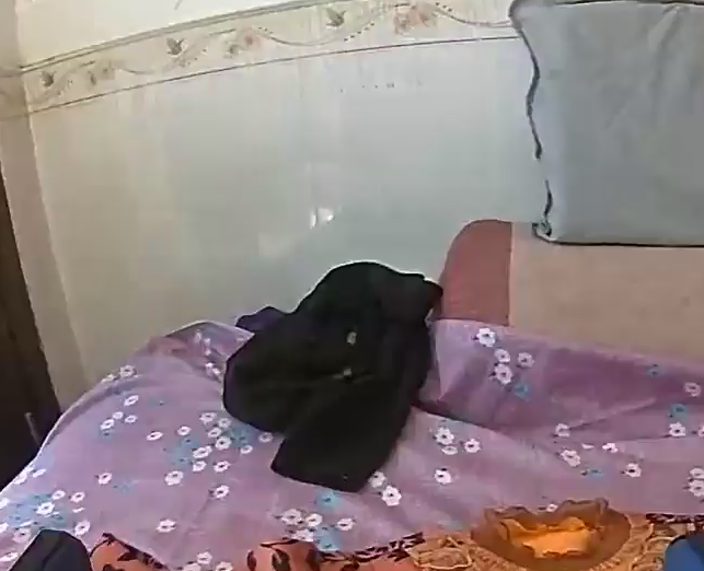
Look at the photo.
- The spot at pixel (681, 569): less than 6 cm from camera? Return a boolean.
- False
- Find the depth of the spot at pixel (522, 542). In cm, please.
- 60.3 cm
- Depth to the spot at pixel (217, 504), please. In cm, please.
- 72.6 cm
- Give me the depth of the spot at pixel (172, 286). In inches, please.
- 50.6 in
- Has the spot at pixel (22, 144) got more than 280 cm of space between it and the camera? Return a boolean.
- False
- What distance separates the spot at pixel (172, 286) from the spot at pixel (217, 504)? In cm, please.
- 64.4 cm
